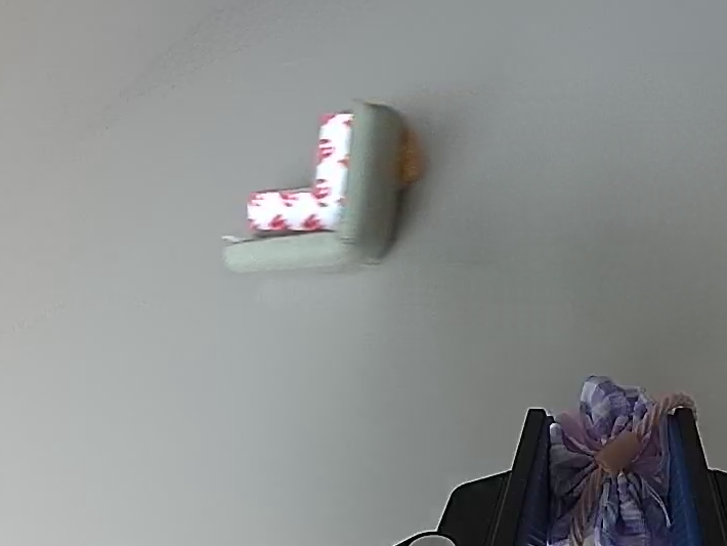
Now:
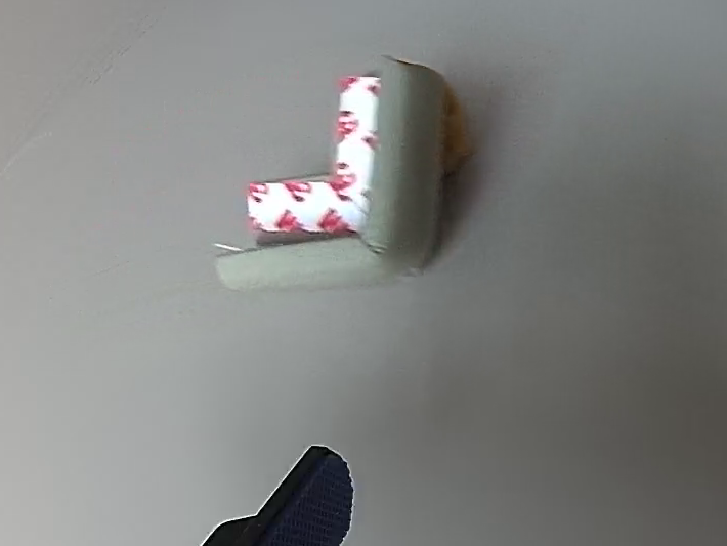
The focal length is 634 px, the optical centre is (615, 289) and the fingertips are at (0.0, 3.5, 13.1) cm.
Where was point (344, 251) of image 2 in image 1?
[321, 243]
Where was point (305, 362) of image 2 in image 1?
[284, 333]
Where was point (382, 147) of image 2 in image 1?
[352, 166]
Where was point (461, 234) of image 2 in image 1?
[409, 235]
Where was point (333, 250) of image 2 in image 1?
[312, 242]
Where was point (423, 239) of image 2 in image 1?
[380, 237]
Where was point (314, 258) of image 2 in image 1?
[298, 248]
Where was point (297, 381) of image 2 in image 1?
[274, 350]
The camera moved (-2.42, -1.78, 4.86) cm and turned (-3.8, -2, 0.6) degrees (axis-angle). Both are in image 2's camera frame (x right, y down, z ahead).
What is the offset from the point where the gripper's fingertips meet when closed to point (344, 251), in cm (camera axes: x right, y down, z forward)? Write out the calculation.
In image 1: (321, 243)
Lens distortion: significant, but it mostly cancels in the depth
Corrected for the turn = (321, 243) rotated by (3.8, 2, -0.6) degrees = (345, 204)
Shift in y = 204 − 251 = -47 px
Pixels from centre = 204 − 289 = -85 px
Depth = (focal length × move down − pixels from centre × move ahead) / shift = (634 × (-1.78) − (-85) × 4.86) / (-47) = (-1128.52 − (-413.1)) / (-47) = -715.42 / (-47) = 15.2 cm
Right of the camera ≈ -7.0 cm
Down from the camera ≈ -1.0 cm
Offset = (right, down, depth) − fingertips = (-7.0, -1.0, 15.2) − (0.0, 3.5, 13.1) = (-7.0, -4.5, 2.1) cm
Between the fingers? no
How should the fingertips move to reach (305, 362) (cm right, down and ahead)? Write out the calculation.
In image 1: (284, 333)
Lens distortion: significant, but it mostly cancels in the depth
Corrected for the turn = (284, 333) rotated by (3.8, 2, -0.6) degrees = (313, 294)
Shift in y = 294 − 362 = -68 px
Pixels from centre = 294 − 289 = 5 px
Depth = (focal length × move down − pixels from centre × move ahead) / shift = (634 × (-1.78) − 5 × 4.86) / (-68) = (-1128.52 − 24.3) / (-68) = -1152.82 / (-68) = 17.0 cm
Right of the camera ≈ -9.2 cm
Down from the camera ≈ 2.1 cm
Offset = (right, down, depth) − fingertips = (-9.2, 2.1, 17.0) − (0.0, 3.5, 13.1) = (-9.2, -1.4, 3.9) cm
Between the fingers? no
